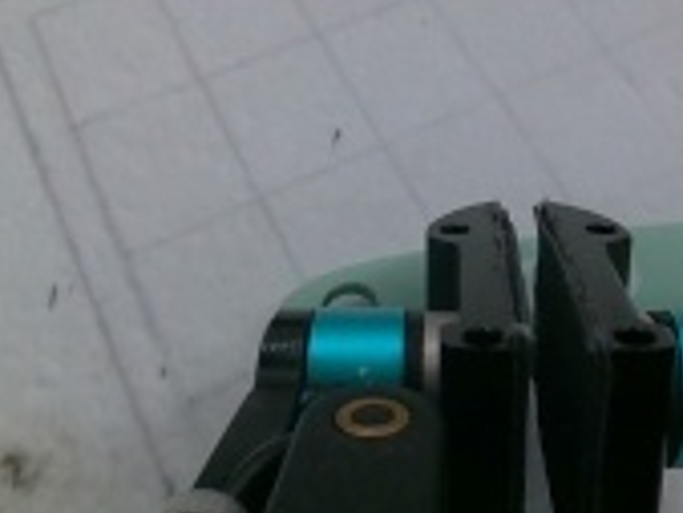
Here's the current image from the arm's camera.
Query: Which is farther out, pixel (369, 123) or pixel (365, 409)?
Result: pixel (369, 123)
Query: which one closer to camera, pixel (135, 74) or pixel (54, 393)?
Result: pixel (54, 393)
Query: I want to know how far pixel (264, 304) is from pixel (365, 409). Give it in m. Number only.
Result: 0.052
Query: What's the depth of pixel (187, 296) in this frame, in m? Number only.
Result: 0.121
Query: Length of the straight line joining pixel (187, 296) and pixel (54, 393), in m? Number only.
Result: 0.020
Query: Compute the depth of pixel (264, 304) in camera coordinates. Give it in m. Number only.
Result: 0.120
